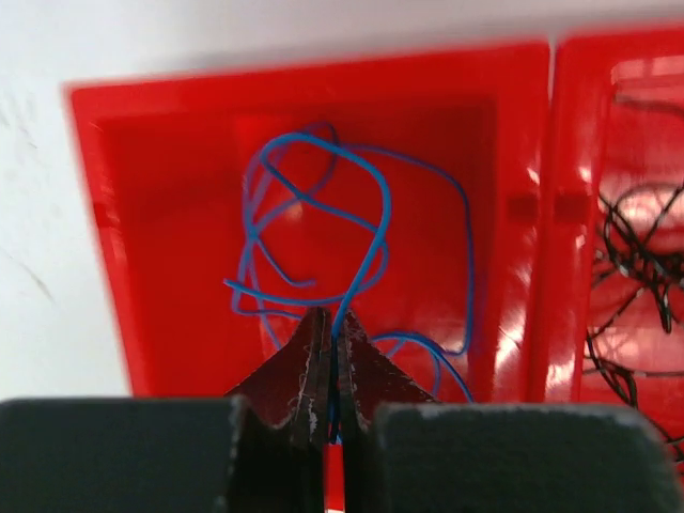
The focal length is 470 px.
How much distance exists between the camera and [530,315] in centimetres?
11.4

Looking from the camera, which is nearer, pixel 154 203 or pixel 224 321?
pixel 154 203

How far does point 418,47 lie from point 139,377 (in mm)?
151

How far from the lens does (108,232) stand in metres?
0.130

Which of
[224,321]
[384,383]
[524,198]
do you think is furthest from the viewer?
[224,321]

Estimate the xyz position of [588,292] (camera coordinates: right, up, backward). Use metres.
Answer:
(0.058, -0.008, -0.109)

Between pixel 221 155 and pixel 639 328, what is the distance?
170mm

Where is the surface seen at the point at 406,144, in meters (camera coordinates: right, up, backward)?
(0.024, 0.043, -0.178)

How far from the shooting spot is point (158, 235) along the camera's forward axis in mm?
145

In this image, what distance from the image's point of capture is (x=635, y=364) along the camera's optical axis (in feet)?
0.580

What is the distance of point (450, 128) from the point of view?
17.2 cm

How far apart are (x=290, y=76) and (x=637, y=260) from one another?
0.449 ft

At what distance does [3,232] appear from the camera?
0.264m

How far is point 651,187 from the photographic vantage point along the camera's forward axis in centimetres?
15.8

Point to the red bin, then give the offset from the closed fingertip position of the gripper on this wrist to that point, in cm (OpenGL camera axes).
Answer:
(109, 246), offset (-6.3, 2.1, 1.7)

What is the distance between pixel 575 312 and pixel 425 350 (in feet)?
0.313

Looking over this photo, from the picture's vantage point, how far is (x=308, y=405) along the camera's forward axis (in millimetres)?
73

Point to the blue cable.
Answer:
(367, 219)

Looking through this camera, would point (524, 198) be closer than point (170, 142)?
Yes
